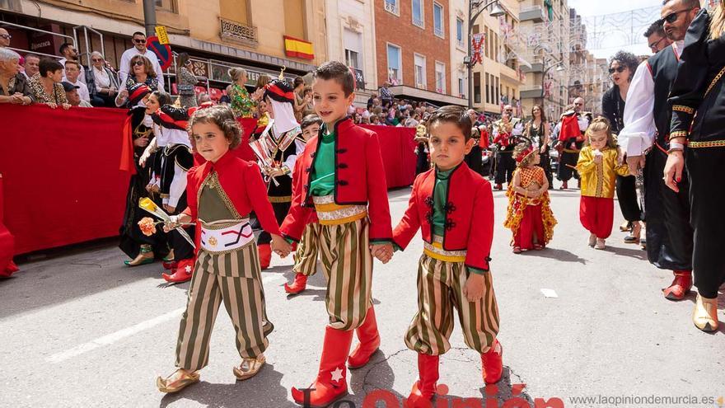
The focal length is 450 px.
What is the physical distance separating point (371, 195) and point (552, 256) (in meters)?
3.54

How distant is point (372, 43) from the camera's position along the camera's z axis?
68.8 ft

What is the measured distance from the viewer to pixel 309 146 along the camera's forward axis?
2.65m

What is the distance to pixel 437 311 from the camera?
2393mm

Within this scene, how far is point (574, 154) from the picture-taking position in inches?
413

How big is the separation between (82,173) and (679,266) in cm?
695

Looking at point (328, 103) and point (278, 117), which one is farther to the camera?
point (278, 117)

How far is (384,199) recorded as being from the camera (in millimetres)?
2490

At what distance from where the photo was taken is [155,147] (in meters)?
4.95

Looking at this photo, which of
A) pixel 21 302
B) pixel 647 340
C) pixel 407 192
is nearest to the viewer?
pixel 647 340

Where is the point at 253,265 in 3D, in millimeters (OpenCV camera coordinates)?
(-656, 371, 2732)

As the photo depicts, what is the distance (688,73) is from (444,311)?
228 cm

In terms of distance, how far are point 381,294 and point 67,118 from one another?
5000 mm

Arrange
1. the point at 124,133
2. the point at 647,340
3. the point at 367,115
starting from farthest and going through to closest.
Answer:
the point at 367,115 > the point at 124,133 > the point at 647,340

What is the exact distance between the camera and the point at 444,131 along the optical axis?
2.28m

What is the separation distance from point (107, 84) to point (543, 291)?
28.8 ft

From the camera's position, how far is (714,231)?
9.84 feet

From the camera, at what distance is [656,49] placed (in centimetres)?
482

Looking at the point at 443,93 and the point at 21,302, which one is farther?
the point at 443,93

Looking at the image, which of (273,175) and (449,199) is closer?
(449,199)

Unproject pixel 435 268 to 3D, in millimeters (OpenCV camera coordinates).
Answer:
(385, 340, 2402)

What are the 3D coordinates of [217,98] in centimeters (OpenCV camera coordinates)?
(-400, -290, 1251)

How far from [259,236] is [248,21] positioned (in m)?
12.5
